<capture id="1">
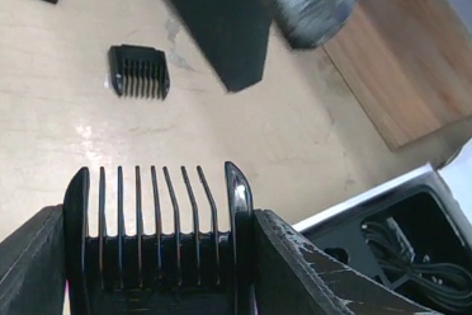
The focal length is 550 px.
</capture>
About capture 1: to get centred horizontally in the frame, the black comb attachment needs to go right.
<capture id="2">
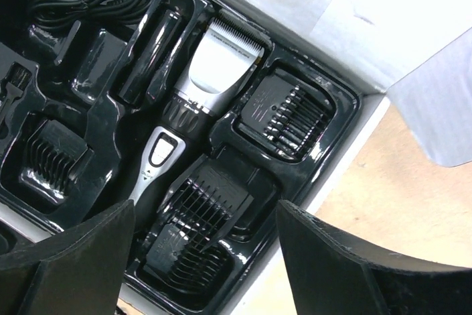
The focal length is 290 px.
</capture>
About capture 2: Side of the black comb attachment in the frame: left.
